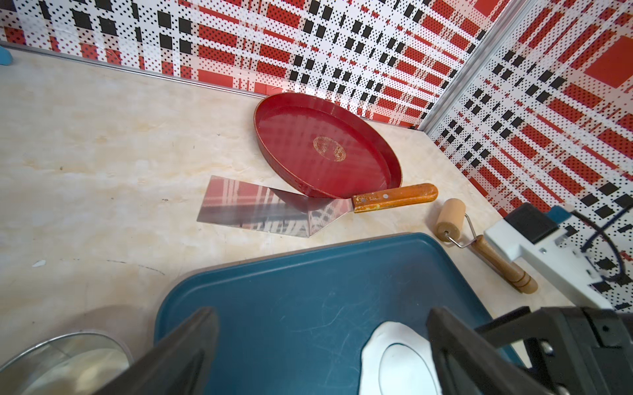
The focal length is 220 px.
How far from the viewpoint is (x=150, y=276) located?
0.20 meters

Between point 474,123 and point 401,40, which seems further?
point 474,123

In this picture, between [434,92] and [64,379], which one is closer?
[64,379]

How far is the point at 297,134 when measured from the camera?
425mm

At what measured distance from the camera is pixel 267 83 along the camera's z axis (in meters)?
0.52

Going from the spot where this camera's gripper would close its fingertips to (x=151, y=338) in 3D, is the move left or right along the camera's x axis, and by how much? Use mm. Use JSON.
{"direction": "left", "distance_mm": 129}

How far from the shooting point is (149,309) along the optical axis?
18.0cm

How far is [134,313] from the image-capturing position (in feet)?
0.57

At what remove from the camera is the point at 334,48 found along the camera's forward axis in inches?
20.43

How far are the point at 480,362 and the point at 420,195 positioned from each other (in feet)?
0.81

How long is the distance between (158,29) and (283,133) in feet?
0.90

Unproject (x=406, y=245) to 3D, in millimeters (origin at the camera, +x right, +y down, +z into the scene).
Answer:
(133, 73, 343)

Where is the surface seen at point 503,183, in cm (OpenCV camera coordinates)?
(51.0, -3.0, 61.7)

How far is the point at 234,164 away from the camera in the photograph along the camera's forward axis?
31.9cm

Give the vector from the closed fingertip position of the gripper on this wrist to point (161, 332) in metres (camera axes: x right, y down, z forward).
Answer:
(-0.120, 0.047, 0.073)

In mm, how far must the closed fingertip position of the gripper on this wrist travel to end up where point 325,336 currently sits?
139

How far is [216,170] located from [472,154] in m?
0.73

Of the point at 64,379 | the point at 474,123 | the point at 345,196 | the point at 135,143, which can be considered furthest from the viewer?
the point at 474,123

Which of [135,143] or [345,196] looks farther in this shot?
[345,196]

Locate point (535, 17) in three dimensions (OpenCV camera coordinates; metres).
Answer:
(0.542, -0.419, 0.555)

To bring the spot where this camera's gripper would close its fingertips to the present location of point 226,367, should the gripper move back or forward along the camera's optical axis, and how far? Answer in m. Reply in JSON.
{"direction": "forward", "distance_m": 0.076}

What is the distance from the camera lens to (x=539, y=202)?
21.77 inches

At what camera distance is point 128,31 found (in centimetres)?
37.6

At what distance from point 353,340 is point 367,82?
588 millimetres

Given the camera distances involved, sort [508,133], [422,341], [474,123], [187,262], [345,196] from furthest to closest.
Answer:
[474,123] > [508,133] > [345,196] > [422,341] > [187,262]

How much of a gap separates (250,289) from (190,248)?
0.07 meters

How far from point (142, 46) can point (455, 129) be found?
83.4 cm
